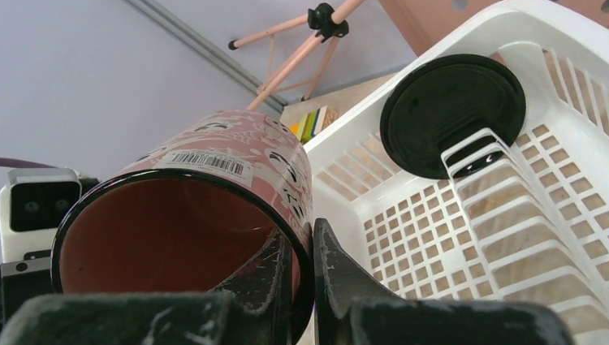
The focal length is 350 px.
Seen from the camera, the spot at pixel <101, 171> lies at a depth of 71.1 cm.
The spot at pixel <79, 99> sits 69.1 cm from the camera.
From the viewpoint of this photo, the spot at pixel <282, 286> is 7.9 cm away.
